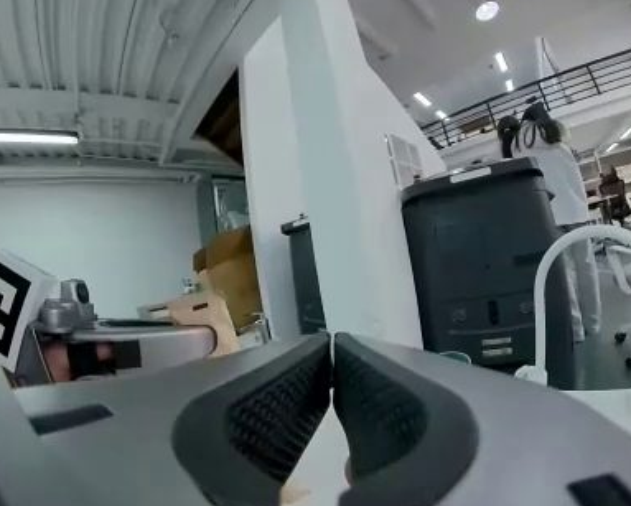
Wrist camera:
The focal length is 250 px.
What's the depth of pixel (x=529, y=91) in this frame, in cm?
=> around 362.7 cm
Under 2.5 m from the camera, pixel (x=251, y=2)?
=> yes
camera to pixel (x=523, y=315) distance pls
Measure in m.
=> around 0.643 m
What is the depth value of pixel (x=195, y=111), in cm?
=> around 207.9 cm
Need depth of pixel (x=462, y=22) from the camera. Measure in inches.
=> around 137.3 in
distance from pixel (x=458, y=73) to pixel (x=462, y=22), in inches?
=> around 46.8 in
